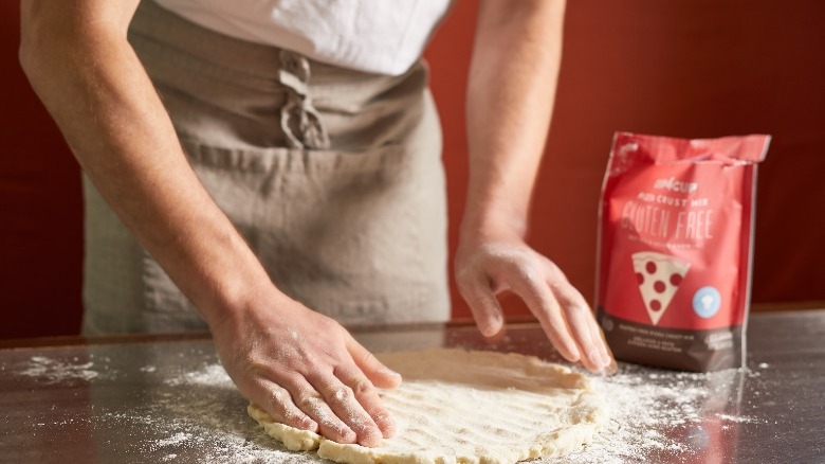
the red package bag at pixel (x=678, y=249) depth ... 1.6 m.
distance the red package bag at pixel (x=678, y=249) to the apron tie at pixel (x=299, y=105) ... 0.5 m.
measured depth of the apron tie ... 1.7 m.
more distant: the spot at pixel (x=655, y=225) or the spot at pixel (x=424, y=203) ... The spot at pixel (x=424, y=203).
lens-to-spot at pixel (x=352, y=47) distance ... 1.7 m.
